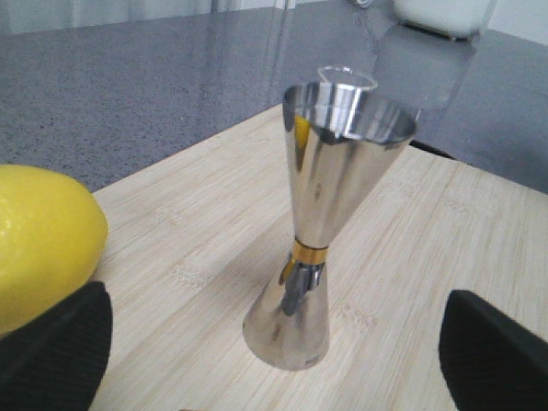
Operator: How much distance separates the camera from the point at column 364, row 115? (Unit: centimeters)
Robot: 17.3
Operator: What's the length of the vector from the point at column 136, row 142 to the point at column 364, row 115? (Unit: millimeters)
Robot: 250
